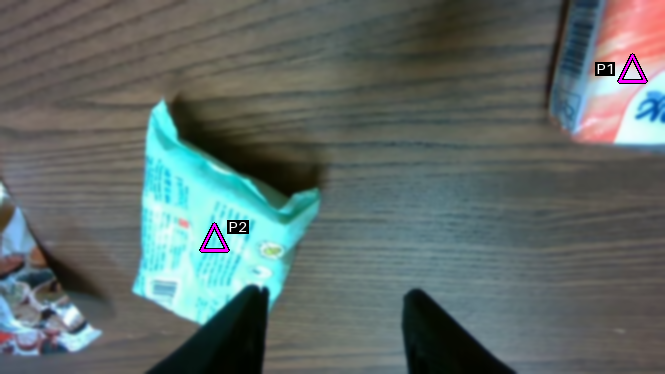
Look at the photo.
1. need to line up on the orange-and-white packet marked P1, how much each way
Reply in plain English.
Lining the jaws up with the orange-and-white packet marked P1 requires a translation of 7.9 centimetres right and 5.8 centimetres up.
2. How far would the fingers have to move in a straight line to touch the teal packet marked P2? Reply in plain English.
From the end effector fingertips to the teal packet marked P2 it is 7.7 centimetres.
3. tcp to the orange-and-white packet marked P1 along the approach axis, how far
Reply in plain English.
The gripper's remaining advance to be level with the orange-and-white packet marked P1 is 2.6 centimetres.
